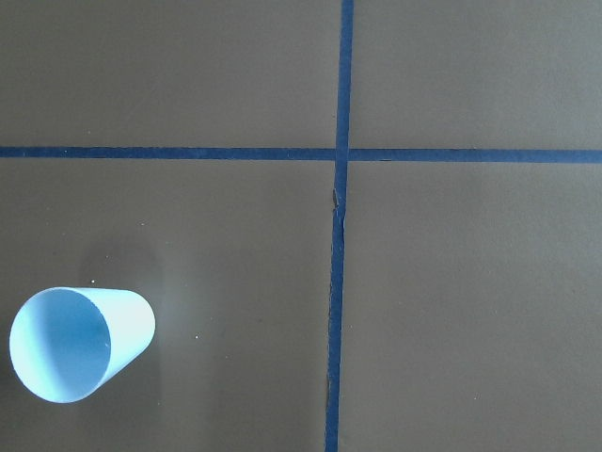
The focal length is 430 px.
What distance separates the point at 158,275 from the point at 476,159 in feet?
0.91

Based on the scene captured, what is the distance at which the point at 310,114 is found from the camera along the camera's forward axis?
0.36 meters

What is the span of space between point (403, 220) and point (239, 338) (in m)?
0.17

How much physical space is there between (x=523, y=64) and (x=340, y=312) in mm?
244

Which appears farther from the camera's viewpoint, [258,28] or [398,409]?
[258,28]

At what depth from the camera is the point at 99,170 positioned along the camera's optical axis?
0.38 metres

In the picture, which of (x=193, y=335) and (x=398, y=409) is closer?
(x=398, y=409)

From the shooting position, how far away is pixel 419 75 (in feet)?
1.15

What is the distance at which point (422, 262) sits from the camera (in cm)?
34.5

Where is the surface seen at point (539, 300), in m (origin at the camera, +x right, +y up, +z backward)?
(0.182, -0.059, -0.334)

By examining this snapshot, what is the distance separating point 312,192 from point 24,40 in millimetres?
300

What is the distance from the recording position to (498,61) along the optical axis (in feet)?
1.13

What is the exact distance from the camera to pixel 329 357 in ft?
1.15

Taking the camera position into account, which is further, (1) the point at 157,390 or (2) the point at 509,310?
(1) the point at 157,390

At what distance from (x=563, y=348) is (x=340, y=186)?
21.1 cm

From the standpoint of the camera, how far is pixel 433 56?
1.148ft

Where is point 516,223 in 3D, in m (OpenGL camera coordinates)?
(0.167, 0.001, -0.338)

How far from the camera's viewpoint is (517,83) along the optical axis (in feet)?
1.12

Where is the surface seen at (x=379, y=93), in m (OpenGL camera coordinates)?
(0.063, 0.107, -0.354)

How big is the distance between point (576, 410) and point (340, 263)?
0.684 ft

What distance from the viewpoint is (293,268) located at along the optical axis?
1.174 ft
